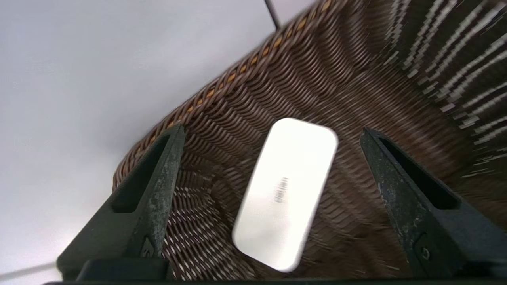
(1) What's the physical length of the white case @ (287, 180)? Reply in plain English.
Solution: It comes to about 13.0 centimeters.
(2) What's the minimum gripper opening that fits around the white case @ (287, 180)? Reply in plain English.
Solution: It's about 6.2 centimeters across.
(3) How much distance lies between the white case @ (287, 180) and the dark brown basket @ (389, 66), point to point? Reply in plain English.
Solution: My estimate is 14.8 centimeters.
